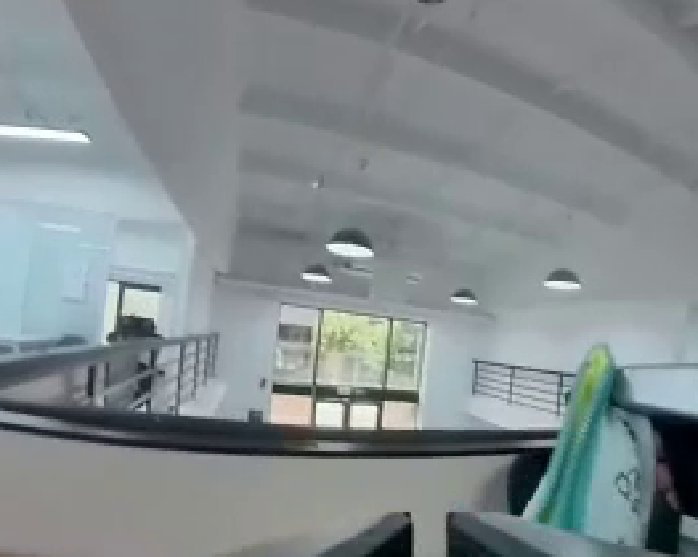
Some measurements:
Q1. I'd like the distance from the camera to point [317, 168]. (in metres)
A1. 5.75

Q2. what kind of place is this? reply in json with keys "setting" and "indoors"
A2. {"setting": "large open room with a high white ceiling and upper-level railings", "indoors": true}

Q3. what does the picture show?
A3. a tilted view from a gripper camera of a bright, white, high-ceilinged room with hanging lamps, railings and tall windows, with a teal and white item close by on the right.

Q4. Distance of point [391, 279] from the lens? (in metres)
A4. 6.86

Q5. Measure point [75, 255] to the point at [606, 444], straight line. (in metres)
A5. 5.58

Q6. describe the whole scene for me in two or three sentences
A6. this is a bright indoor space with white walls, a high ceiling and several dome-shaped hanging lamps. tall windows at the far end look out on greenery, and there are dark railings on the left and right. up close there's a pale surface or panel with a dark edge, the dark tips of a gripper at the bottom, and a teal, white and yellow-green item on the right.

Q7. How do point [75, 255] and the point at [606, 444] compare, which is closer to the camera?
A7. point at [606, 444]

